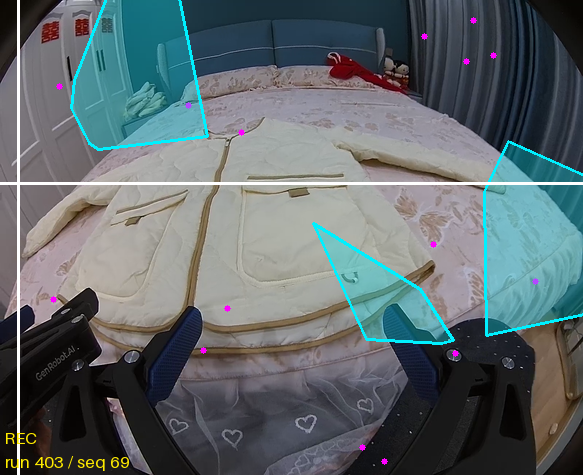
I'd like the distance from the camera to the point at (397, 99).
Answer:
107.5 centimetres
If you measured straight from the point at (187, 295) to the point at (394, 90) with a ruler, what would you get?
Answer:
181.4 centimetres
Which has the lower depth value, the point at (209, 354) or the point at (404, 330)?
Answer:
The point at (404, 330)
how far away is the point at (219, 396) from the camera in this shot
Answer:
17.7 centimetres
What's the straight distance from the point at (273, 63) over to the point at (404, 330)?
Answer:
198.6 centimetres
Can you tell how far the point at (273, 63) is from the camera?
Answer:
137.6 centimetres
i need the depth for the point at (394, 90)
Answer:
125.5 centimetres
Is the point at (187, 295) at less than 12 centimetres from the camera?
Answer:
No
